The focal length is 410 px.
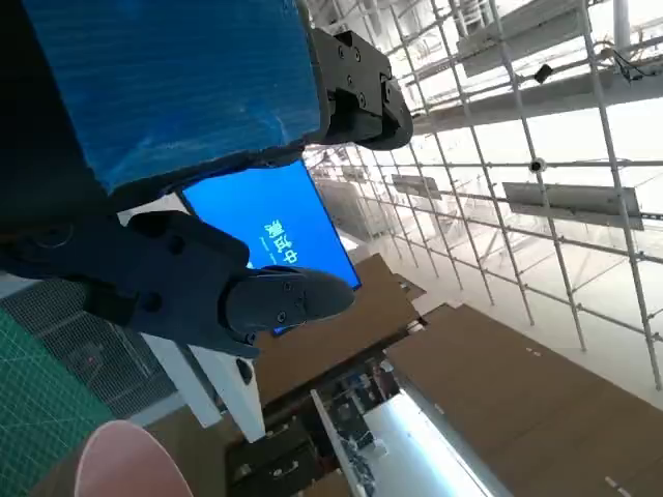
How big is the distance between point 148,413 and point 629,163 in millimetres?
3043

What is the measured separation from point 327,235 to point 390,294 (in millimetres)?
2848

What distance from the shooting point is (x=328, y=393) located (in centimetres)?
345.1

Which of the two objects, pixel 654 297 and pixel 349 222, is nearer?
pixel 654 297

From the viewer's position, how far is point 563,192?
320.9cm

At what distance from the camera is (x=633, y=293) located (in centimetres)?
300.1

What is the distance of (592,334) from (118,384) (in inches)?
133.25

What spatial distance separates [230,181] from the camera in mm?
1167

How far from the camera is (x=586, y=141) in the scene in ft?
9.227

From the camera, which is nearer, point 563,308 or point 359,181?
point 563,308

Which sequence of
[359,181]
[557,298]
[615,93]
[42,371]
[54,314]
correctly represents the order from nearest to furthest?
[42,371] < [54,314] < [615,93] < [557,298] < [359,181]

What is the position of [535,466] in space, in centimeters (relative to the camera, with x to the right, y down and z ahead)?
(113.5, 119.3, 222.7)

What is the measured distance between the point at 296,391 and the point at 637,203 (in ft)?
9.493

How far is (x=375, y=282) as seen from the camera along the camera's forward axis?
4106mm

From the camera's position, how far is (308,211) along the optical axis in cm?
125.8

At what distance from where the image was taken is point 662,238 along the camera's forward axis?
9.022ft

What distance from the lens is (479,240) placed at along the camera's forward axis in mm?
4531

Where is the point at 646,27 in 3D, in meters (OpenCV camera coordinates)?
(1.646, -1.163, 2.097)

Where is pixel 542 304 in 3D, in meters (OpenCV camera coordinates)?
(1.945, 0.493, 3.704)

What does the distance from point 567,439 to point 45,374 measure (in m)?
2.689

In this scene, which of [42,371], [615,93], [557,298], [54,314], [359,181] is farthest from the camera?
[359,181]

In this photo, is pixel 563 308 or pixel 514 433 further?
pixel 563 308

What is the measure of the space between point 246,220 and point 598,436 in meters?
2.357
